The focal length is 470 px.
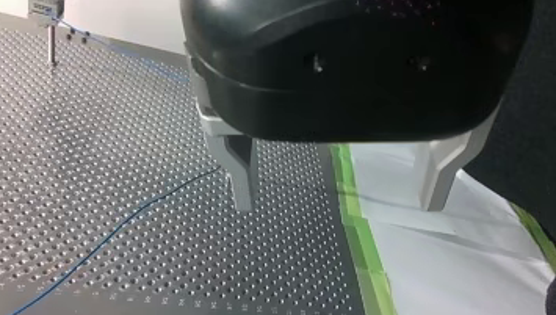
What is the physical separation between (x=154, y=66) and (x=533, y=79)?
2.500 ft

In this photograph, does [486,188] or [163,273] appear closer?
[163,273]

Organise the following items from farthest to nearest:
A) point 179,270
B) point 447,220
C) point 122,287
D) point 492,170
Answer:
point 492,170, point 447,220, point 179,270, point 122,287

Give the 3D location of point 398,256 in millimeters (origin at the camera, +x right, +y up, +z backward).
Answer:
(199, -163, -768)

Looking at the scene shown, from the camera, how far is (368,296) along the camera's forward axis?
0.679 metres

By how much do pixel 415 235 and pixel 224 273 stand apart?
0.364 m

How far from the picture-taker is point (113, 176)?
28.85 inches

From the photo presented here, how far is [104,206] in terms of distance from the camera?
681 mm

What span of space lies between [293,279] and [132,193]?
27.0 centimetres

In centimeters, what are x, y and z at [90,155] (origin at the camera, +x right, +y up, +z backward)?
(-29.0, 0.2, -75.5)

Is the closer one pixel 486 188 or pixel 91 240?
pixel 91 240

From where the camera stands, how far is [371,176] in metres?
0.936

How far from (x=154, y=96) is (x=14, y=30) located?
31.3 cm

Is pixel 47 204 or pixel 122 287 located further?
pixel 47 204

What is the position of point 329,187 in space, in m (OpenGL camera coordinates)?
(0.094, -0.054, -0.863)

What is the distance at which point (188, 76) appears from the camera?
103.4cm

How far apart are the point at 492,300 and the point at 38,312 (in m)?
0.652

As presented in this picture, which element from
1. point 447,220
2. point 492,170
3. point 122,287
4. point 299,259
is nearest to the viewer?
point 122,287

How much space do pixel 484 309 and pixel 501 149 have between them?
39.6 cm

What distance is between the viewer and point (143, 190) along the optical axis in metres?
0.726

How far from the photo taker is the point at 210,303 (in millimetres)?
600

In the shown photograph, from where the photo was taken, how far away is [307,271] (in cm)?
68.4

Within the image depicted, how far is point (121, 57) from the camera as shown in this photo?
101.7 centimetres
